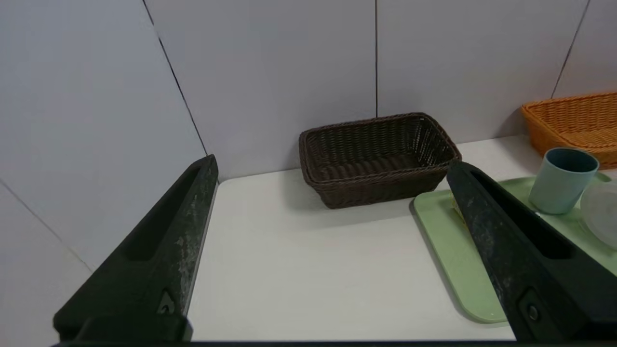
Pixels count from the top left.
> Next: overall length of the dark basket.
29.3cm
